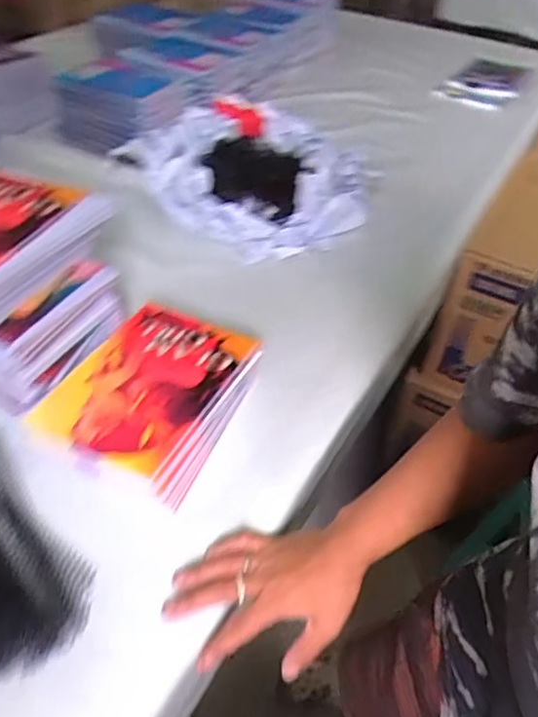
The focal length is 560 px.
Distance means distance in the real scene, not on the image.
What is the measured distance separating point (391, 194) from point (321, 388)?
1.884 ft

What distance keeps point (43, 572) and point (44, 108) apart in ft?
2.828

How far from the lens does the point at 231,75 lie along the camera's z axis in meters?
1.107

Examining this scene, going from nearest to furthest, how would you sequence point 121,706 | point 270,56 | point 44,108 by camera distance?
1. point 121,706
2. point 44,108
3. point 270,56

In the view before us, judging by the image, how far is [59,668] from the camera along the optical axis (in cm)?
40.8

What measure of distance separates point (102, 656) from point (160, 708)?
57mm

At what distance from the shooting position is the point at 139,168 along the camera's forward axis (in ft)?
3.026

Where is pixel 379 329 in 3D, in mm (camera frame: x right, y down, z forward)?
(139, -36, 711)

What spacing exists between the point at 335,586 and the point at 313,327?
1.112 feet

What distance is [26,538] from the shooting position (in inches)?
18.99

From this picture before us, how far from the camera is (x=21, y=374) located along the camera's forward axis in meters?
0.528

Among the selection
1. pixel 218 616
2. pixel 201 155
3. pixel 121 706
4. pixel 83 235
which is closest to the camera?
pixel 121 706

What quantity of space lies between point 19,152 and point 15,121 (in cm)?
6.0

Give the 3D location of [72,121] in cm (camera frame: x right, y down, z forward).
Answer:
(-35.2, -42.5, 100.5)

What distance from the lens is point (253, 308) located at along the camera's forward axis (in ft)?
2.341

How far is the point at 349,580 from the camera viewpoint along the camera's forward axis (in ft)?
1.469

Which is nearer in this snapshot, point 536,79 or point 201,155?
point 201,155

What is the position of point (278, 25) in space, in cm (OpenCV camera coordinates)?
(2.1, -74.3, 125.6)

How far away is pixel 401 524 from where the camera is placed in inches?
17.45

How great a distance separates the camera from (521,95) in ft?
4.076

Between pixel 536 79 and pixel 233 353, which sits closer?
pixel 233 353

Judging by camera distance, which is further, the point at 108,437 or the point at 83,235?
the point at 83,235

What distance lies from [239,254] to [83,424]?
360 mm
